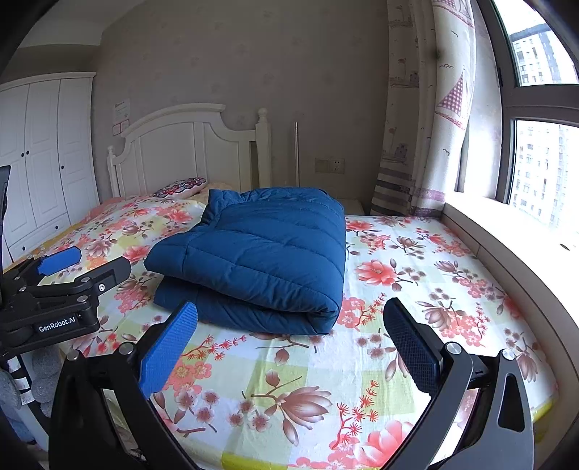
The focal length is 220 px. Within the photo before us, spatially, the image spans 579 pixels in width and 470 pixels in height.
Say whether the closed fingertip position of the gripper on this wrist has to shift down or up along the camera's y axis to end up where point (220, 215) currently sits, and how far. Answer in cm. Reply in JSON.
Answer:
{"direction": "up", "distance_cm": 7.5}

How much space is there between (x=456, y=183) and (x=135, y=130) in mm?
2106

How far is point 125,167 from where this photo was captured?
56.73 inches

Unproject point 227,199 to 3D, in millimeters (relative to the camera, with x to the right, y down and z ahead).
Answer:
(-113, -72, 379)

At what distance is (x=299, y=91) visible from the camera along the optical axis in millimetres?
1091

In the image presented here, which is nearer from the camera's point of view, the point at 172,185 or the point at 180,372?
the point at 180,372

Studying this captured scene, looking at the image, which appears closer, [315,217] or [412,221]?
[315,217]

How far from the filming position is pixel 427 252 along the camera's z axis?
0.422 meters

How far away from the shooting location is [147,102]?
3.995ft

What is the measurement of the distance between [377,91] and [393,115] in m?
0.324

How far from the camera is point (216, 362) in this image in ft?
0.708

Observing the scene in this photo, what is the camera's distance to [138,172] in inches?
56.72

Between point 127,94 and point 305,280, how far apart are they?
6.966ft

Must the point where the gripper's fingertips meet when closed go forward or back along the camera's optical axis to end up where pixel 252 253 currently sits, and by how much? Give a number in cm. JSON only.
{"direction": "forward", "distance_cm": 11.6}

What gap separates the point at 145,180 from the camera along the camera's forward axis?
145.6 cm

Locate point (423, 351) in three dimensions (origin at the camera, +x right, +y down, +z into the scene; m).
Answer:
(0.048, 0.040, 0.063)

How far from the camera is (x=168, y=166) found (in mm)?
1377

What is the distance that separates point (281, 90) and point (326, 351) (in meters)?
1.336

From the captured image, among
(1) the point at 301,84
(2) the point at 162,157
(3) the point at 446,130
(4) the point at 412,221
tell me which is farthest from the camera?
(2) the point at 162,157

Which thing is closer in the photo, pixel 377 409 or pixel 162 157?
pixel 377 409

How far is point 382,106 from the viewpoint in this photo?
1.039 m

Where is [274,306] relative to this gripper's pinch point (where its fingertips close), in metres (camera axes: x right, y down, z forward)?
(-0.019, 0.035, 0.103)

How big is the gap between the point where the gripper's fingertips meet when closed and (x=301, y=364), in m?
0.134

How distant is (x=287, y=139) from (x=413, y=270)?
1.107 m

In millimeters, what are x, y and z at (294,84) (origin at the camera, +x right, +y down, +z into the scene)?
(22, -906, 1075)

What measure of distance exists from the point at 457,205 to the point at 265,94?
117.3 cm

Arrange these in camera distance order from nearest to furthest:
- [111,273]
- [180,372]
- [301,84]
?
[111,273] → [180,372] → [301,84]
